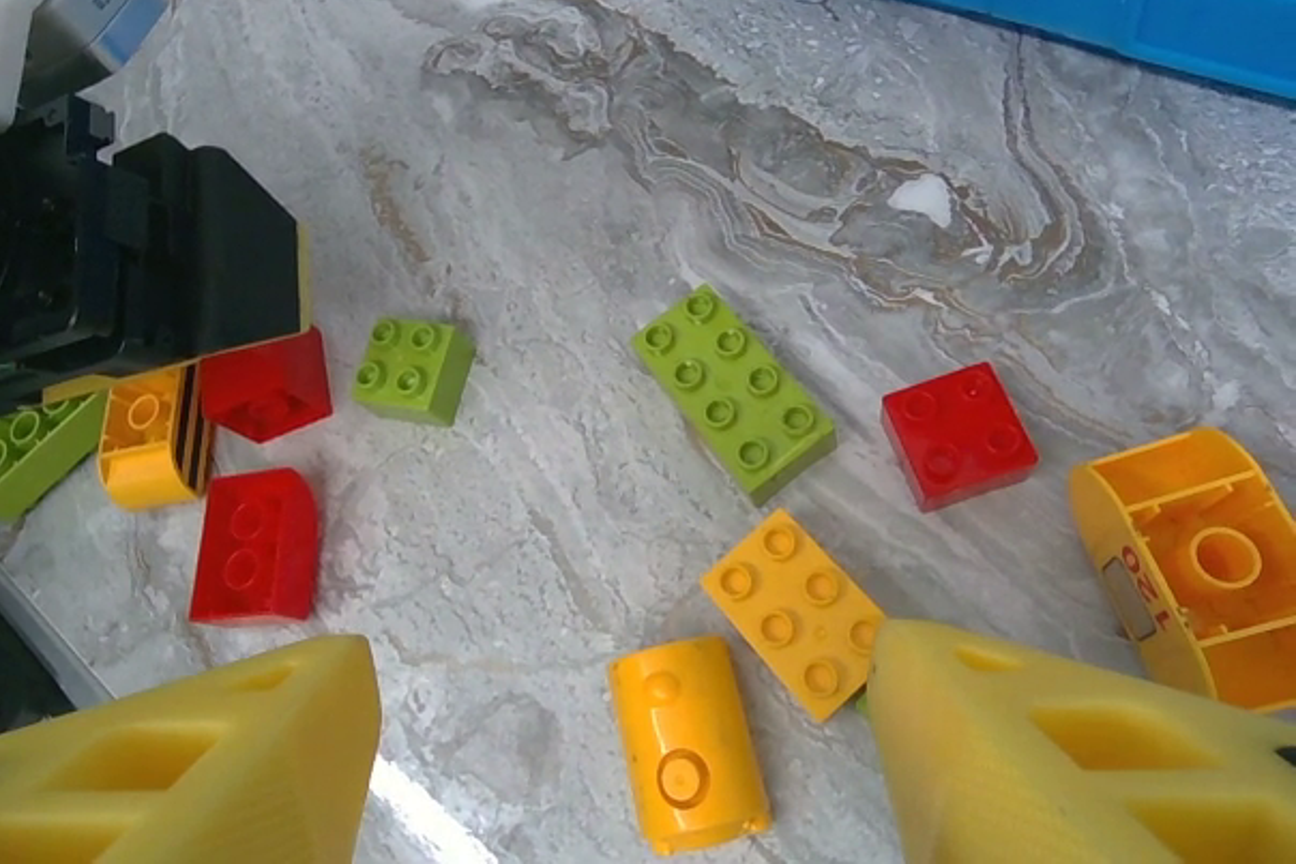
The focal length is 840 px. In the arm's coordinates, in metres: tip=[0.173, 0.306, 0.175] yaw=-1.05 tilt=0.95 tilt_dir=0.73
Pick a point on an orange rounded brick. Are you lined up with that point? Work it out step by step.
Orange rounded brick: at (691, 770)
Spot straight below the gripper: (783, 731)
Offset right in the picture ≈ -0.019 m
Offset up in the picture ≈ -0.010 m
Picture right, in the arm's axes = (cos(yaw), sin(yaw)) = (cos(-1.05), sin(-1.05)) = (0.498, -0.867)
Picture up, in the arm's axes = (-sin(yaw), cos(yaw)) = (0.867, 0.498)
Move = offset right × picture right + offset up × picture up = -0.019 × (0.498, -0.867) + (-0.010) × (0.867, 0.498) = (-0.018, 0.011) m
New position = tip + move = (0.173, 0.306) + (-0.018, 0.011) = (0.155, 0.317) m
Length of the move = √((-0.018)² + 0.011²) = 0.021 m
Lined up (within 0.02 m)? 0.021 ≥ 0.02, so no
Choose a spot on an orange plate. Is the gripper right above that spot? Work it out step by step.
Orange plate: at (790, 609)
Spot straight below the gripper: (783, 731)
Offset right in the picture ≈ 0.007 m
Offset up in the picture ≈ 0.029 m
Picture right, in the arm's axes = (cos(yaw), sin(yaw)) = (cos(-1.05), sin(-1.05)) = (0.498, -0.867)
Picture up, in the arm's axes = (-sin(yaw), cos(yaw)) = (0.867, 0.498)
Move = offset right × picture right + offset up × picture up = 0.007 × (0.498, -0.867) + 0.029 × (0.867, 0.498) = (0.029, 0.008) m
New position = tip + move = (0.173, 0.306) + (0.029, 0.008) = (0.202, 0.314) m
Length of the move = √(0.029² + 0.008²) = 0.030 m
Lined up (within 0.02 m)? 0.030 ≥ 0.02, so no
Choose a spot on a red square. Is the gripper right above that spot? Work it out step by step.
Red square: at (960, 438)
Spot straight below the gripper: (783, 731)
Offset right in the picture ≈ 0.058 m
Offset up in the picture ≈ 0.071 m
Picture right, in the arm's axes = (cos(yaw), sin(yaw)) = (cos(-1.05), sin(-1.05)) = (0.498, -0.867)
Picture up, in the arm's axes = (-sin(yaw), cos(yaw)) = (0.867, 0.498)
Move = offset right × picture right + offset up × picture up = 0.058 × (0.498, -0.867) + 0.071 × (0.867, 0.498) = (0.090, -0.015) m
New position = tip + move = (0.173, 0.306) + (0.090, -0.015) = (0.263, 0.291) m
Length of the move = √(0.090² + (-0.015)²) = 0.091 m
Lined up (within 0.02 m)? 0.091 ≥ 0.02, so no
